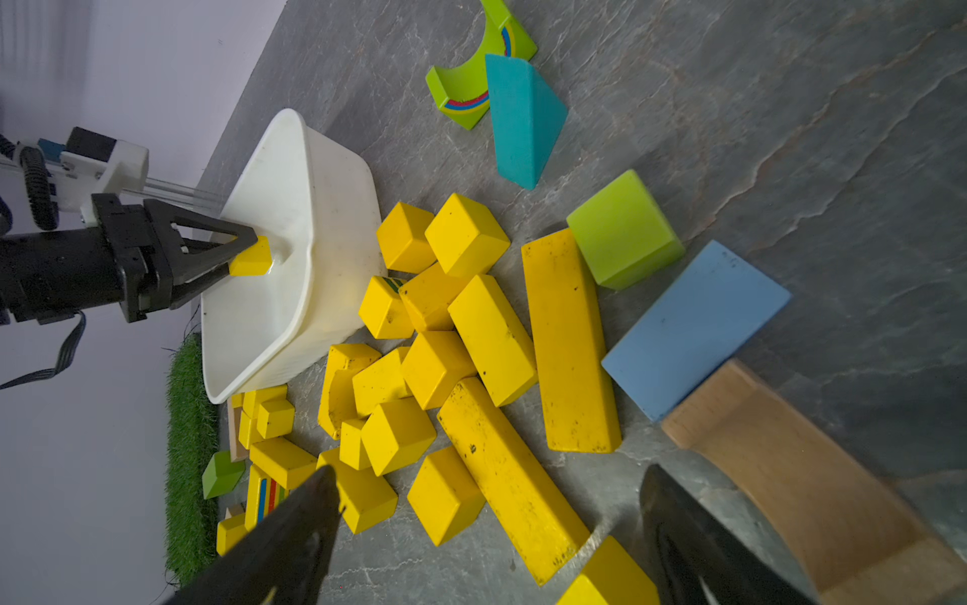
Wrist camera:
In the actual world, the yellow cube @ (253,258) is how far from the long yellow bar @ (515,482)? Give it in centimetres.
29.7
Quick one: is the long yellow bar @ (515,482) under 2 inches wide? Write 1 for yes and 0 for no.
1
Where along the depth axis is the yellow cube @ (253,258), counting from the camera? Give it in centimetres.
31.3
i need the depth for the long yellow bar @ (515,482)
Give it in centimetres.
16.3
